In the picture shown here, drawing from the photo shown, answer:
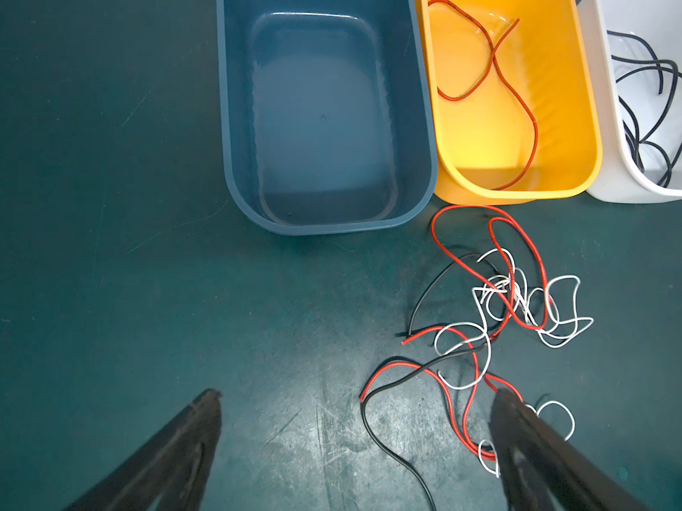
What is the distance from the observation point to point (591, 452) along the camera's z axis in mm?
284

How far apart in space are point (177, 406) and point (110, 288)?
0.108 metres

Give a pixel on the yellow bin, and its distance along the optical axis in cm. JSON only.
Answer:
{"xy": [472, 146], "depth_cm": 30.4}

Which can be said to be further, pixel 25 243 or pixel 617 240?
pixel 617 240

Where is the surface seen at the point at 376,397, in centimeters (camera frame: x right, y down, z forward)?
(3.3, 12.1, 26.6)

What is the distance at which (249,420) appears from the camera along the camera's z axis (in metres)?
0.252

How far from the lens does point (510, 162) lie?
307 mm

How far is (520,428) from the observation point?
0.079m

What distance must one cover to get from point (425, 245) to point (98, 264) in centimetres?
29.3

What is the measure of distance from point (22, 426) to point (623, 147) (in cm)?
55.1

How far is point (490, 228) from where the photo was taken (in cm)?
29.7

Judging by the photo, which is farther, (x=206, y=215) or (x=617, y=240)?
(x=617, y=240)

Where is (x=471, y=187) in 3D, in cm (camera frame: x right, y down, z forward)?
(10.7, -5.3, 22.9)

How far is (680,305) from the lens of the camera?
12.44 inches

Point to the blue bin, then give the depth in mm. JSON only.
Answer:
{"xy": [322, 111], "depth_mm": 287}

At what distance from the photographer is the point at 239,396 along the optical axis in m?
0.253

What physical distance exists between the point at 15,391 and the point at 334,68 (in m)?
0.375

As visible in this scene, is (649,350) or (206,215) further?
(649,350)

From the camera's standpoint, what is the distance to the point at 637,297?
12.23 inches
